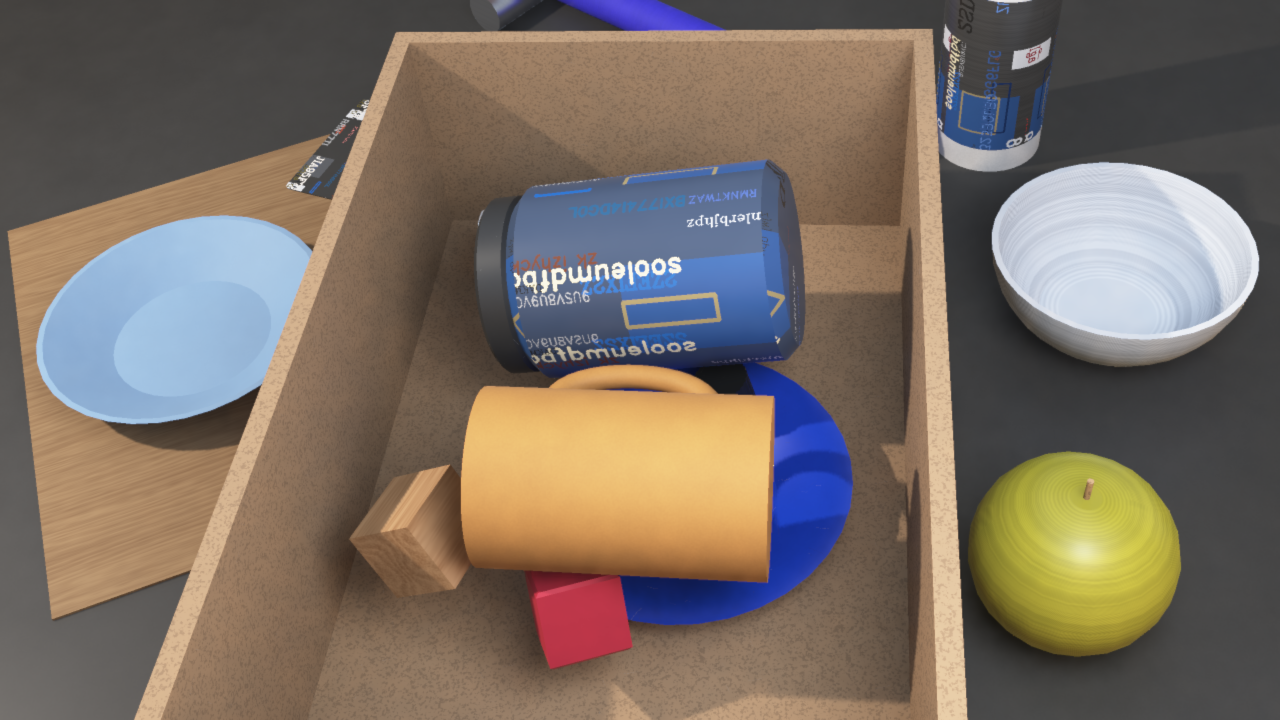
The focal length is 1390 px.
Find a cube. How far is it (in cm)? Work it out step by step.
Pixel: (578, 615)
Opposite edges: (534, 620), (624, 602)
Apparent size = sqrt((624 - 534)^2 + (620 - 602)^2) = 92 px
Real size ≈ 3.5 cm
Distance from the camera = focal length * real size / apparent size = 1390 * 3.5 / 92 = 52.9 cm
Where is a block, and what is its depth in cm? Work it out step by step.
Pixel: (416, 533)
Opposite edges: (399, 476), (418, 594)
Apparent size = sqrt((418 - 399)^2 + (594 - 476)^2) = 120 px
Real size ≈ 4.7 cm
Distance from the camera = focal length * real size / apparent size = 1390 * 4.7 / 120 = 54.4 cm
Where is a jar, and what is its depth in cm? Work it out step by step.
Pixel: (643, 271)
Opposite edges: (629, 175), (648, 365)
Apparent size = sqrt((648 - 629)^2 + (365 - 175)^2) = 191 px
Real size ≈ 8.3 cm
Distance from the camera = focal length * real size / apparent size = 1390 * 8.3 / 191 = 60.4 cm
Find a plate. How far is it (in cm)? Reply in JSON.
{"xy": [172, 319], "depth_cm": 73.1}
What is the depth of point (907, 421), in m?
0.620
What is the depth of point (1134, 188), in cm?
69.1
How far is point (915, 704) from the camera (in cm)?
52.0
